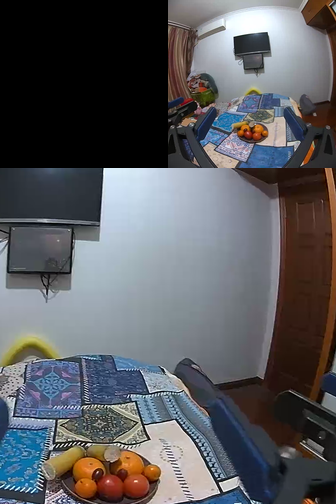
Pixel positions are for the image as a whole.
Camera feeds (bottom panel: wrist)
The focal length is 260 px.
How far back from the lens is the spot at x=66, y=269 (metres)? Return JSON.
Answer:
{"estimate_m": 1.38}
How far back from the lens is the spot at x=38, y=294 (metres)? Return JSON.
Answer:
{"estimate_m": 1.40}
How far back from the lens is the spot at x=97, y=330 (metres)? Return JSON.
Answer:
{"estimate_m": 1.64}
